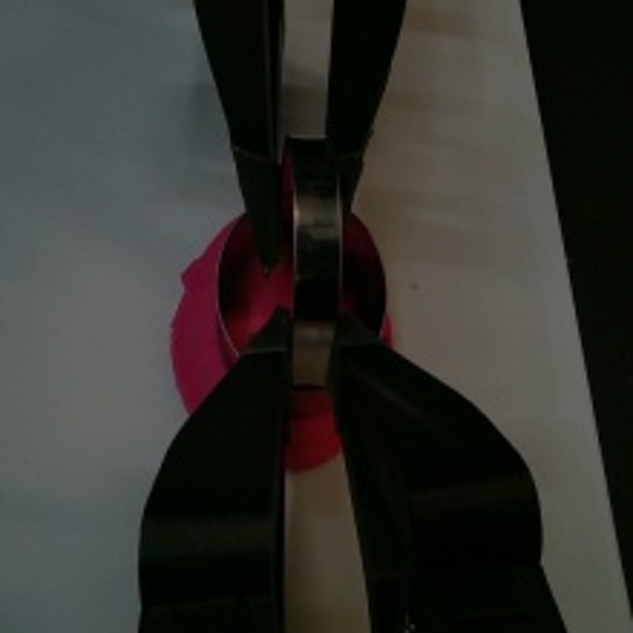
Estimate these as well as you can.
- Measure how far pixel (211, 438) and pixel (171, 614) are from each other. (in mm) No need to be exact.
= 28
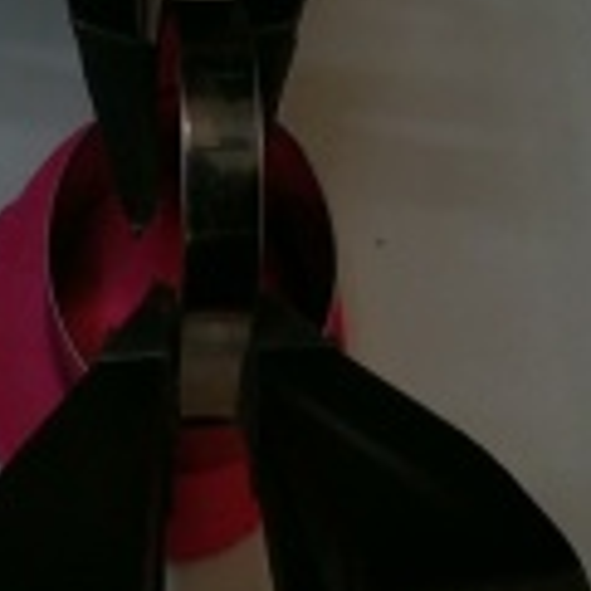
- Measure how far pixel (109, 495) and pixel (7, 529) are from each other. (in mm) No need to be exact.
= 13
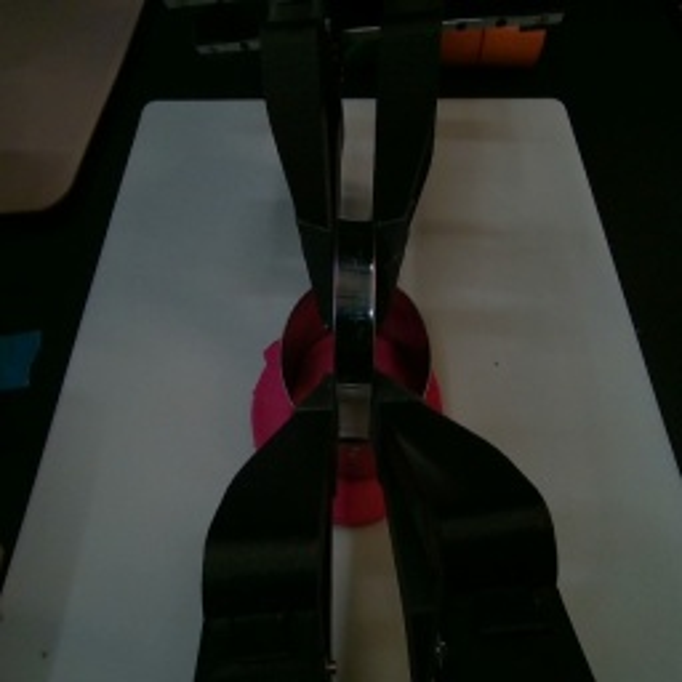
- Measure how far pixel (225, 515) and pixel (297, 622) are from each other. (in mm) No need to be exact.
= 19
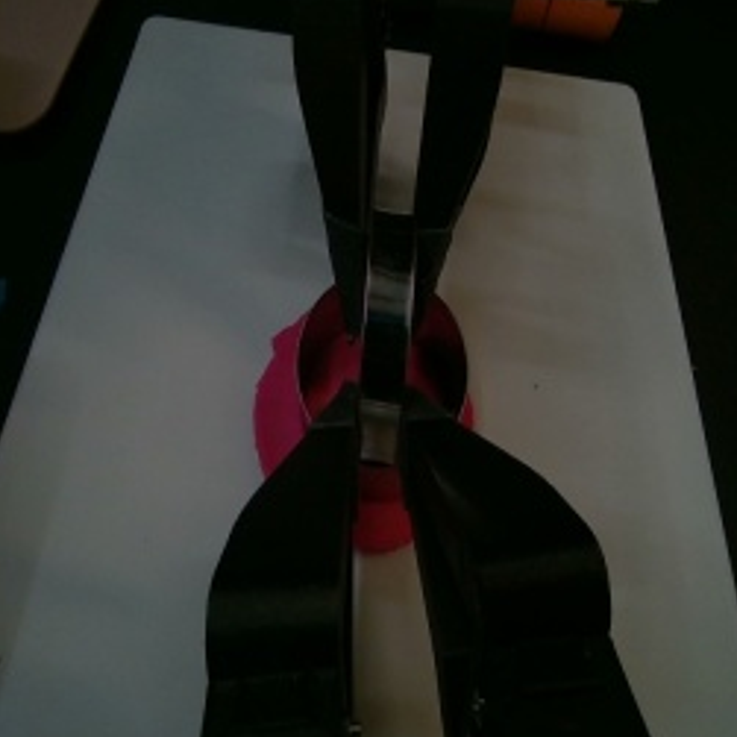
- Measure how far pixel (456, 697) and pixel (321, 667) are from each other. (in mm) No need to be exact.
= 45
